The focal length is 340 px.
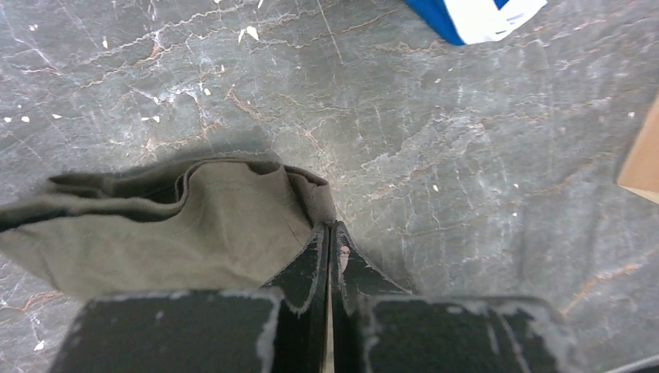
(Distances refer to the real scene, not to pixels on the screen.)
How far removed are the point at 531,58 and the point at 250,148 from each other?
209 millimetres

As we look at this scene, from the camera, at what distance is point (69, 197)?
18.0cm

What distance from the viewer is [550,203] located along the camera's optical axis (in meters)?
0.278

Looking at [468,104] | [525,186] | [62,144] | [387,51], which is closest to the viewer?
[62,144]

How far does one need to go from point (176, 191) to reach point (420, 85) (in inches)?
6.60

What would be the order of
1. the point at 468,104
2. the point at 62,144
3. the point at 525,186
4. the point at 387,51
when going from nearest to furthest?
the point at 62,144 → the point at 387,51 → the point at 468,104 → the point at 525,186

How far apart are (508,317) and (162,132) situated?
0.198m

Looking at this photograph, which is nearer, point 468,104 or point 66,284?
point 66,284

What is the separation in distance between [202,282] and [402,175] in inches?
5.85

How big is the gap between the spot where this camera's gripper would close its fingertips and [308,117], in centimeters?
8.7

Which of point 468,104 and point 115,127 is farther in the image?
point 468,104

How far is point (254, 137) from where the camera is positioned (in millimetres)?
203

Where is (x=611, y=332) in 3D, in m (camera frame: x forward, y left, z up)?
(0.340, -0.282, -0.148)

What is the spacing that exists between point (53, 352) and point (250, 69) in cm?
20.6

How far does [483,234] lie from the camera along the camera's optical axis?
0.874ft

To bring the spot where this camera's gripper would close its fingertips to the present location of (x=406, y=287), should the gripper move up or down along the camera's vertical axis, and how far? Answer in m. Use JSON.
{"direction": "down", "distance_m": 0.058}

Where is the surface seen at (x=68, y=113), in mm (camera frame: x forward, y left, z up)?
(175, 140, 39)

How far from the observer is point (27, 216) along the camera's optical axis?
17.5cm

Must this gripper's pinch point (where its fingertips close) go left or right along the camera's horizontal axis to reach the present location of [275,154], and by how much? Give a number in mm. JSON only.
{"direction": "left", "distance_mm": 35}

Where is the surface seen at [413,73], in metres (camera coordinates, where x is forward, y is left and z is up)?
(0.220, -0.051, 0.075)

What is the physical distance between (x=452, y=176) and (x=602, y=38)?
0.522 ft

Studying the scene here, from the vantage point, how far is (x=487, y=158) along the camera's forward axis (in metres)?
0.251

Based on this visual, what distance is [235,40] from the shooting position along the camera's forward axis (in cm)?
18.8

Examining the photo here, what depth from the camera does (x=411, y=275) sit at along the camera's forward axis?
0.257m

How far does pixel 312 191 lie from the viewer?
0.687ft

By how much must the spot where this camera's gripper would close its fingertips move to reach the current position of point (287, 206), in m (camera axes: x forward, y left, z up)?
(0.060, 0.028, 0.007)

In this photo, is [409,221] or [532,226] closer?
[409,221]
